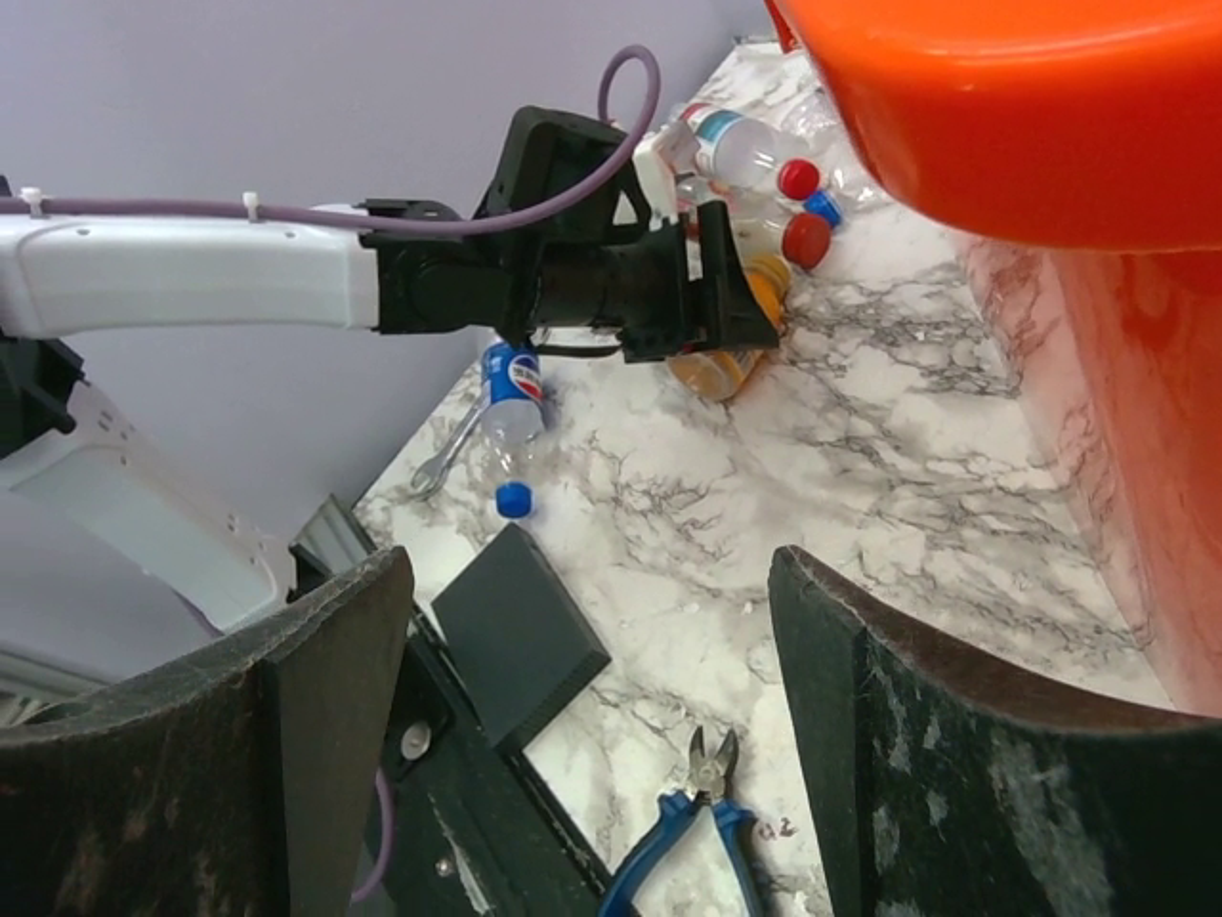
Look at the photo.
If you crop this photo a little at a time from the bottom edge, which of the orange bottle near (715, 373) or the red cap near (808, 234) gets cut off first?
the orange bottle
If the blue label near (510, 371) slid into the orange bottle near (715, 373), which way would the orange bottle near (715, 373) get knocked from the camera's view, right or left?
right
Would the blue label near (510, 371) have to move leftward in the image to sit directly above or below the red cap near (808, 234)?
no
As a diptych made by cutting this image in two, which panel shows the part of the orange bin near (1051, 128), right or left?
right
